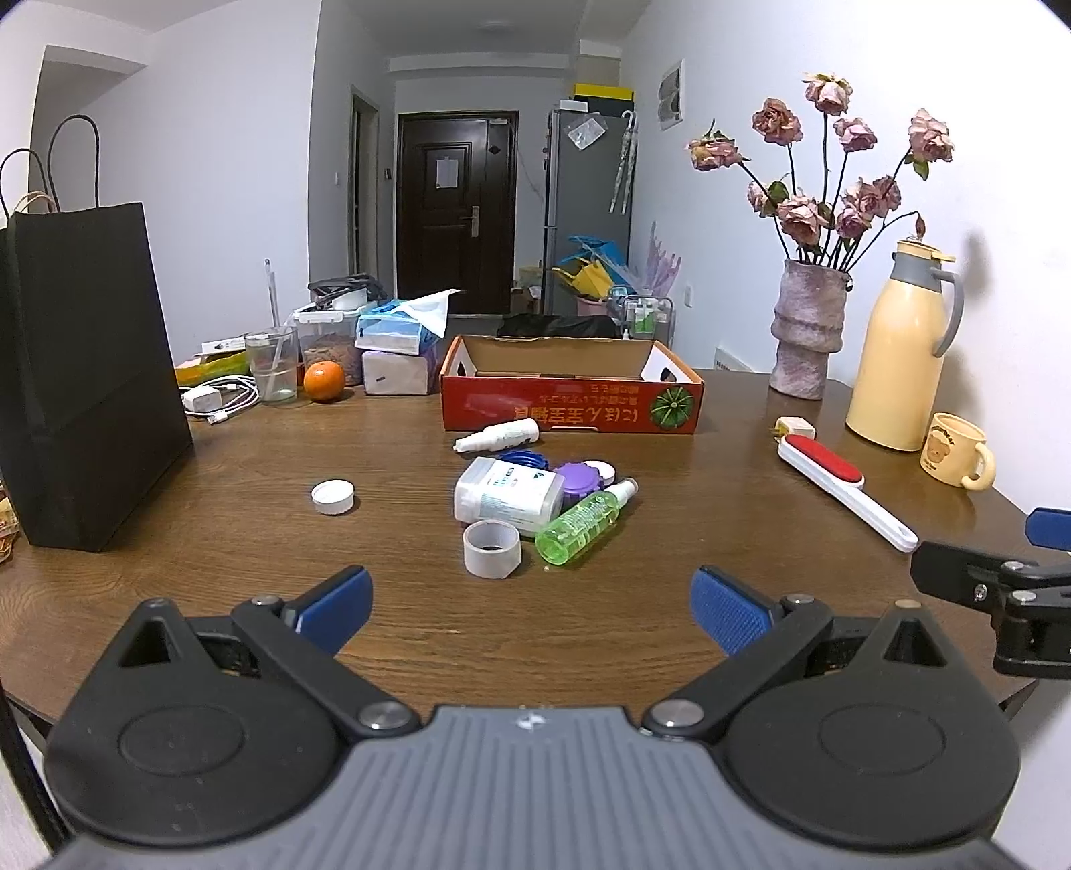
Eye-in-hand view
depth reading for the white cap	44.4 cm.
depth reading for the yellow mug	51.0 cm.
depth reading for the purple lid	47.7 cm.
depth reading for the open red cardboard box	61.3 cm.
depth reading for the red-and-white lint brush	47.8 cm.
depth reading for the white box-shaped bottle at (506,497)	41.4 cm.
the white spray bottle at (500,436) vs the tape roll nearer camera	The tape roll.
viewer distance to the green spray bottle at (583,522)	40.5 cm.
